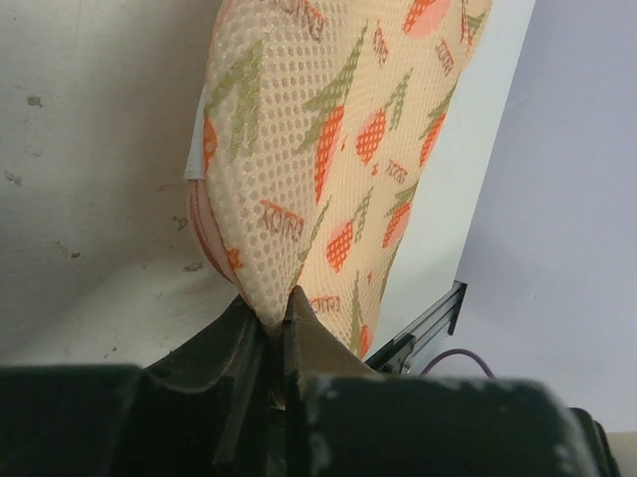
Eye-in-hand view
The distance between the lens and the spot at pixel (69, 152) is 12.7 centimetres.
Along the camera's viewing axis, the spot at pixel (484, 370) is 70.4 centimetres out.
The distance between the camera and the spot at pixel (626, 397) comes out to 60.3 centimetres.
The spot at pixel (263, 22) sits 9.7 centimetres from the camera.
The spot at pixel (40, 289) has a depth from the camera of 13.2 centimetres.
